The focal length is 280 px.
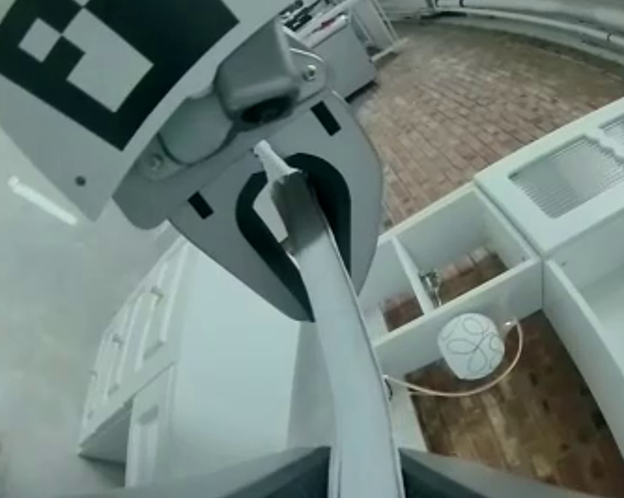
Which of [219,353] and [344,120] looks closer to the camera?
[344,120]

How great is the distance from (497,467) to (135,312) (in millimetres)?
962

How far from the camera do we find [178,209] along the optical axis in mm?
122

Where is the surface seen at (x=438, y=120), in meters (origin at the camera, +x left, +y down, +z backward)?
(-0.665, -0.743, -1.457)

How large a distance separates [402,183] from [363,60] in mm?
1508

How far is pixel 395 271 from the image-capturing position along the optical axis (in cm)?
78.8

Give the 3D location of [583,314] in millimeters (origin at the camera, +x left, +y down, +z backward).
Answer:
(-437, 85, -323)

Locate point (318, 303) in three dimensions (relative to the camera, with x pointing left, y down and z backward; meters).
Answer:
(-0.003, 0.026, -0.133)

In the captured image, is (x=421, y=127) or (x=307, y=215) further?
(x=421, y=127)

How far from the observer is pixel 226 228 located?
0.130 m

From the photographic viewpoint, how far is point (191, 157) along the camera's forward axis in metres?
0.110

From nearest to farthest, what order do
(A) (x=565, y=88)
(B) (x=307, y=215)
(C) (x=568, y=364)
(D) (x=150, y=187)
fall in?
(D) (x=150, y=187)
(B) (x=307, y=215)
(C) (x=568, y=364)
(A) (x=565, y=88)

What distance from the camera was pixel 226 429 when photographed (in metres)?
0.299

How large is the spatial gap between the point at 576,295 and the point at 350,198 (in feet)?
1.561

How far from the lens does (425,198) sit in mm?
1165

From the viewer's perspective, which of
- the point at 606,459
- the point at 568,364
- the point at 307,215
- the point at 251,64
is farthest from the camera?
the point at 568,364

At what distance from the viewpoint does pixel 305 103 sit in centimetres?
11.3

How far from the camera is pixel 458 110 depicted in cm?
139.5

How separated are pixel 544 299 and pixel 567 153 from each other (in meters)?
0.354

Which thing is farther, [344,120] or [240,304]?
[240,304]

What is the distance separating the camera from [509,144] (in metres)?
1.032

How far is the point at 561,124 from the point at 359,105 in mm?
1633

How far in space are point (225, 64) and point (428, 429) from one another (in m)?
0.835
